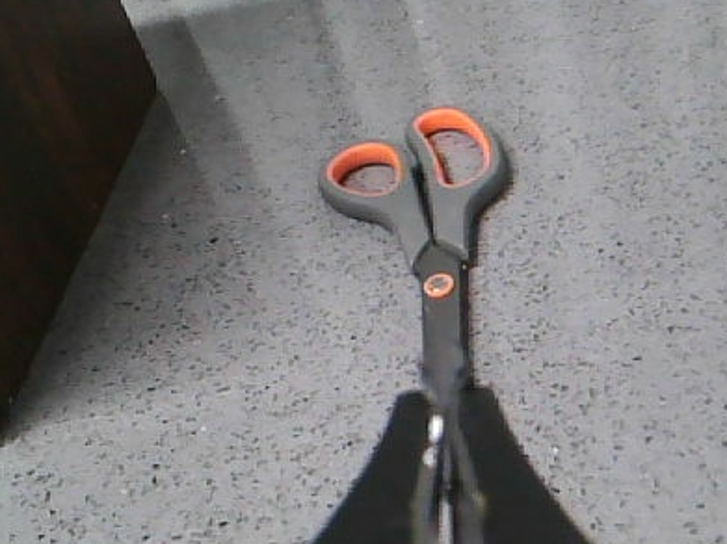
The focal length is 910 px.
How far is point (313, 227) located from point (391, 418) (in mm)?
287

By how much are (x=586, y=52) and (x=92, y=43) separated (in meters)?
0.24

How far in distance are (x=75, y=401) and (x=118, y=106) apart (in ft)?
0.61

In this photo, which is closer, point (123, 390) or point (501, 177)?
point (123, 390)

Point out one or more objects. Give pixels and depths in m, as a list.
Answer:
- scissors [430,199]: 0.365 m

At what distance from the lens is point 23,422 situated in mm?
340

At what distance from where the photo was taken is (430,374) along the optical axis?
0.30 metres

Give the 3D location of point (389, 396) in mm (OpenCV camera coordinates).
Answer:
(9, 41, 304)

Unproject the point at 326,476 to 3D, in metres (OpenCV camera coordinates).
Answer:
(-0.011, 0.062, 0.285)

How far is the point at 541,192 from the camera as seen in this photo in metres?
0.37

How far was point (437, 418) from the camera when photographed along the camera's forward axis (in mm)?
104

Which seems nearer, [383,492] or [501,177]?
[383,492]

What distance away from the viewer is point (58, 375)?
13.97 inches

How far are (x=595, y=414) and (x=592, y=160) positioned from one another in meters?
0.14

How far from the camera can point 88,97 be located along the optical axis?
0.44 m

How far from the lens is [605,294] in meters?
0.31

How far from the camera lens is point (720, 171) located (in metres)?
0.34

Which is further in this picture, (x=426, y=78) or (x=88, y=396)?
(x=426, y=78)
